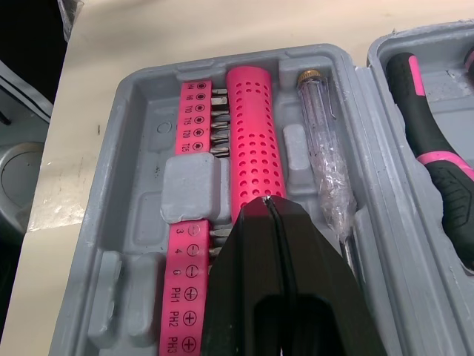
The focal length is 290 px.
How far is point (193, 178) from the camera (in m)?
0.124
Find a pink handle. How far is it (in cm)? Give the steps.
Location: (255, 163)
Edges: (230, 144), (277, 142)
Span in the image = √((277 - 230)² + (144 - 142)²) = 47 px
Physical span ≈ 2.1 cm
Distance = focal length · physical span / span in the image = 290 · 2.1 / 47 = 13.0 cm
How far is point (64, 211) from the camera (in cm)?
15.1
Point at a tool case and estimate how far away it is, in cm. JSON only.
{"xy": [417, 285], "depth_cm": 9.4}
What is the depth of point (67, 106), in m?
0.189
